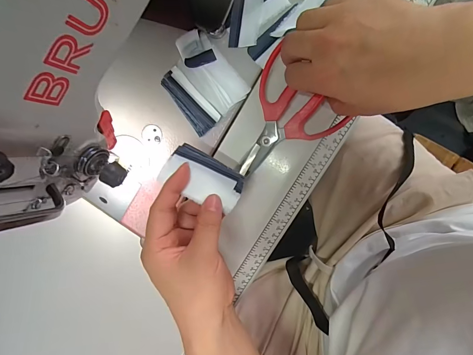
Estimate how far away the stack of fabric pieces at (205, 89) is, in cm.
31.4
